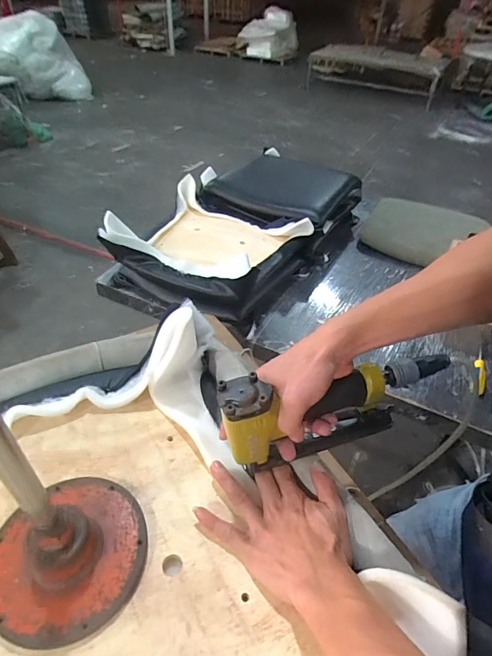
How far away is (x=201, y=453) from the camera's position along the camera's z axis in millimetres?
479

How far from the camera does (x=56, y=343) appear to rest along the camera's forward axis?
6.950ft

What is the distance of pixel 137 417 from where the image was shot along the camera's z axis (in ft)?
1.694

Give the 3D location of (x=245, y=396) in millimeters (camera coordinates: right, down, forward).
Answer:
(-1, 63, 367)

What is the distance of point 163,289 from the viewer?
1150 millimetres

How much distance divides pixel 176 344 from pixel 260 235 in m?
0.842

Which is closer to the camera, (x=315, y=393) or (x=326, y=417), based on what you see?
(x=315, y=393)

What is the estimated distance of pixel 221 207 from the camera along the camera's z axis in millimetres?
1403

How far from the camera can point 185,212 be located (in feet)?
4.567

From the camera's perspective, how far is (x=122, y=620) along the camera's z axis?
0.347 m

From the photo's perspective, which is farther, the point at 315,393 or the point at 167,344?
the point at 167,344

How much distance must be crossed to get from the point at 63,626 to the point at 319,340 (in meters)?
0.334

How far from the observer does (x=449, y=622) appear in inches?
10.83

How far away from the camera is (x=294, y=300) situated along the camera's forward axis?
129.3 centimetres

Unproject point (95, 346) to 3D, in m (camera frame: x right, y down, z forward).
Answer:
(-0.217, 0.027, 0.571)

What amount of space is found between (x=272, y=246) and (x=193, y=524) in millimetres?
975

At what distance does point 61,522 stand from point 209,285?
817mm

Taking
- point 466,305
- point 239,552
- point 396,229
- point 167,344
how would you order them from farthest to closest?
1. point 396,229
2. point 167,344
3. point 239,552
4. point 466,305

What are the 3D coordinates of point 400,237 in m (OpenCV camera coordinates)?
(0.606, -0.352, 1.550)

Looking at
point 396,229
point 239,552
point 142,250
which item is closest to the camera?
point 239,552

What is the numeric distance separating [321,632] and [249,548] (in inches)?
4.11

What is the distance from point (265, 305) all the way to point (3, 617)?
3.124 ft
